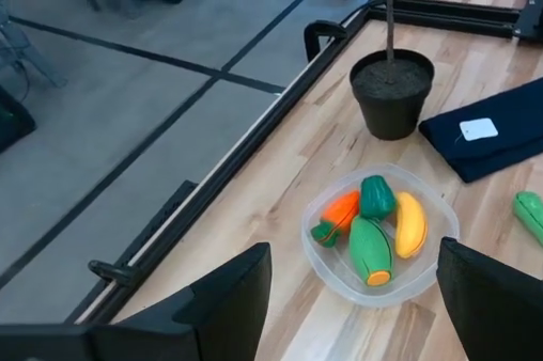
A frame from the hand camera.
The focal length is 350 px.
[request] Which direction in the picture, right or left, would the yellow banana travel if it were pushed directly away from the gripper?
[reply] Right
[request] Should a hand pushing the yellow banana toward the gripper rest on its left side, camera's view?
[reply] No
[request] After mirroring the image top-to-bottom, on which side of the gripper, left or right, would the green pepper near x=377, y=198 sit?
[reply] Right
